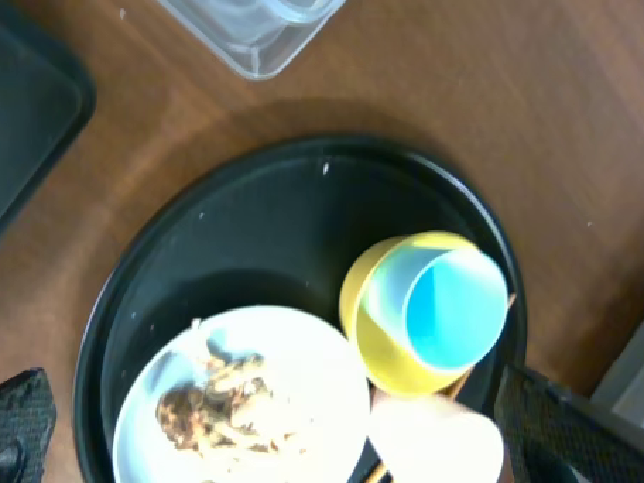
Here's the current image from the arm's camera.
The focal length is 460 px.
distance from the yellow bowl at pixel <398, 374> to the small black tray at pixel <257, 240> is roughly 139 mm
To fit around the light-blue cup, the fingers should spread 87 mm.
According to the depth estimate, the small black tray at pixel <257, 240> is 325 mm from the camera.
